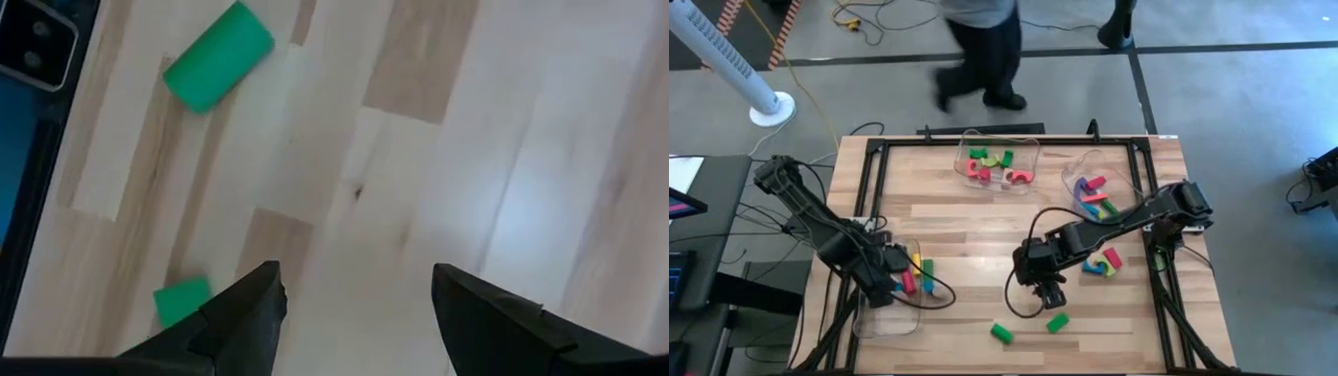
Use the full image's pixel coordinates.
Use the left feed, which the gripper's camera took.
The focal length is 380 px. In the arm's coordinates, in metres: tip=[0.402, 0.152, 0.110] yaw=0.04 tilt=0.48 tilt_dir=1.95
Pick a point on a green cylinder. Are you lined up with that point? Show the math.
Green cylinder: pixel (219, 55)
Where the gripper would land: (374, 264)
Offset right in the image ≈ -0.082 m
Offset up in the image ≈ 0.113 m
Image right, in the arm's axes = (cos(yaw), sin(yaw)) = (cos(0.04), sin(0.04)) = (0.999, 0.040)
Image up, in the arm's axes = (-sin(yaw), cos(yaw)) = (-0.040, 0.999)
Move = offset right × image right + offset up × image up = -0.082 × (0.999, 0.040) + 0.113 × (-0.040, 0.999) = (-0.086, 0.110) m
New position = tip + move = (0.402, 0.152) + (-0.086, 0.110) = (0.316, 0.262) m
Distance to move = √((-0.086)² + 0.110²) = 0.140 m
Lined up (within 0.02 m)? 0.140 ≥ 0.02, so no
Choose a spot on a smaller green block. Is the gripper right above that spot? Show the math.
Smaller green block: pixel (181, 301)
Where the gripper would land: (374, 264)
Offset right in the image ≈ -0.109 m
Offset up in the image ≈ -0.022 m
Image right, in the arm's axes = (cos(yaw), sin(yaw)) = (cos(0.04), sin(0.04)) = (0.999, 0.040)
Image up, in the arm's axes = (-sin(yaw), cos(yaw)) = (-0.040, 0.999)
Move = offset right × image right + offset up × image up = -0.109 × (0.999, 0.040) + (-0.022) × (-0.040, 0.999) = (-0.108, -0.026) m
New position = tip + move = (0.402, 0.152) + (-0.108, -0.026) = (0.294, 0.126) m
Distance to move = √((-0.108)² + (-0.026)²) = 0.111 m
Lined up (within 0.02 m)? 0.111 ≥ 0.02, so no
